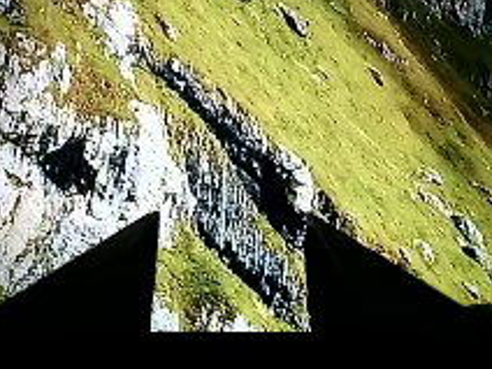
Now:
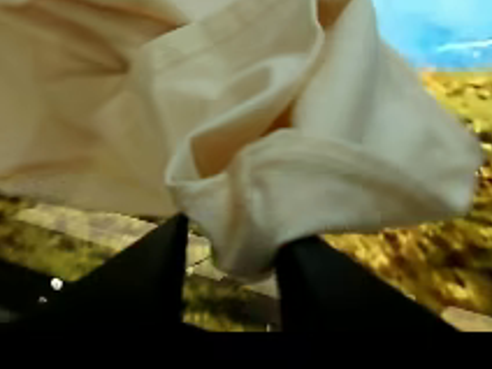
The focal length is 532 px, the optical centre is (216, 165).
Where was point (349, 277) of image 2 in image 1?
on the gripper
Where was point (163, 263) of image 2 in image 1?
on the gripper
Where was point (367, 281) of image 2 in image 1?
on the gripper
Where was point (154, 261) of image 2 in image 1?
on the gripper
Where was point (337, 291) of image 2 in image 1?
on the gripper
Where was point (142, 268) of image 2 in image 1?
on the gripper
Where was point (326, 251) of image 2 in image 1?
on the gripper
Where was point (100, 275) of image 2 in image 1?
on the gripper
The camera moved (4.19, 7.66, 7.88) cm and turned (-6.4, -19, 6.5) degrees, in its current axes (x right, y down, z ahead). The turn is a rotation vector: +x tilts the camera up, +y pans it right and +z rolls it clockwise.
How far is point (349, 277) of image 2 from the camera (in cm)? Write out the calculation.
Same point in image 1: it moves with the camera, so can't triangulate
Estimated depth ≈ 11.8 cm
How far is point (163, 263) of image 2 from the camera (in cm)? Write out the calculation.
Same point in image 1: it moves with the camera, so can't triangulate
Estimated depth ≈ 12.9 cm
